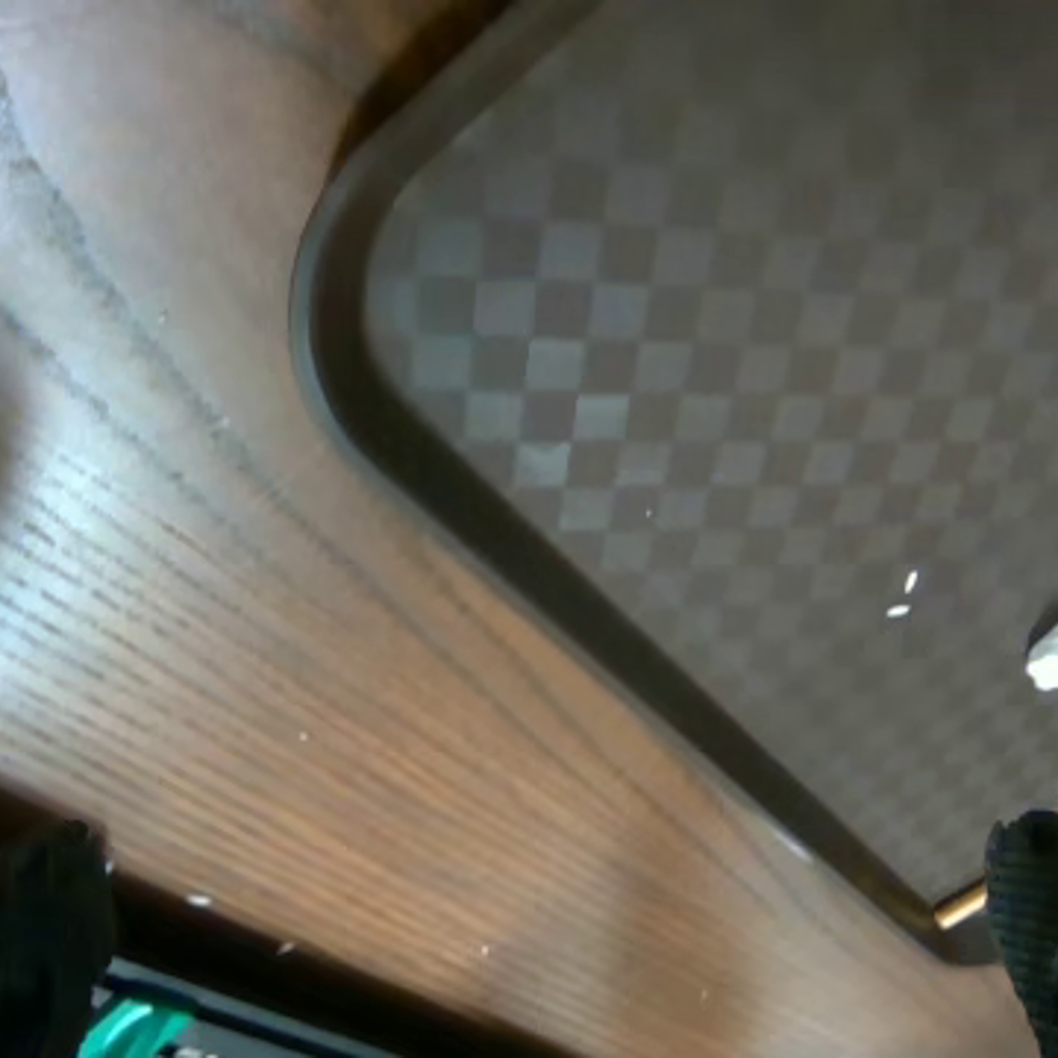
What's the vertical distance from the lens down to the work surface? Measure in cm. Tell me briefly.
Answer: The camera is 18.9 cm above the work surface.
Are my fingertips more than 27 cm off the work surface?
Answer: no
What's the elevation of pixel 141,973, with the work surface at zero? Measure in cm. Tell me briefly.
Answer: Pixel 141,973 is 1.6 cm above the work surface.
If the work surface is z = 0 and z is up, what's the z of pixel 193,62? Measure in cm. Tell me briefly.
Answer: Pixel 193,62 is 0.0 cm above the work surface.
